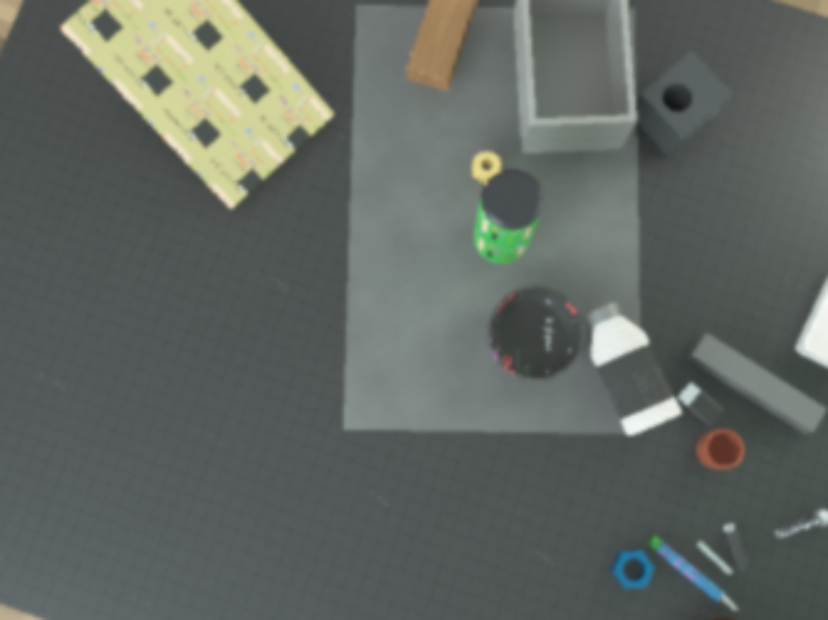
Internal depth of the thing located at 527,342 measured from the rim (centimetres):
2.6
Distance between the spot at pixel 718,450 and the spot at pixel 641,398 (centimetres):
10.3
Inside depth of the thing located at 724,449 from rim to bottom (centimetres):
2.0
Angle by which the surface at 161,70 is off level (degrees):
24
